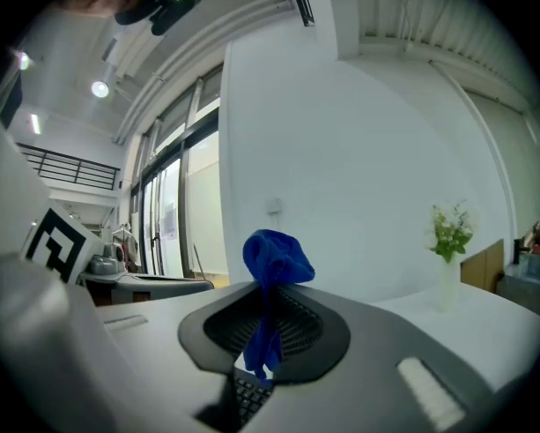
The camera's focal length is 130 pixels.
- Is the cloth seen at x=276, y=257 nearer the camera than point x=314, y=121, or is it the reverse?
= cloth seen at x=276, y=257
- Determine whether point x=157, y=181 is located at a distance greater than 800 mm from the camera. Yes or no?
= Yes
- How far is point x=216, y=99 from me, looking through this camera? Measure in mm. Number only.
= 1632
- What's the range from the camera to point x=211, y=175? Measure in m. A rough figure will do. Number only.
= 1.42
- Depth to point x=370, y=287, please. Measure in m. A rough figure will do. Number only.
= 0.51
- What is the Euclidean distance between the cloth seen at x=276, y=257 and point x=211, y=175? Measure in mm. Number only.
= 1567
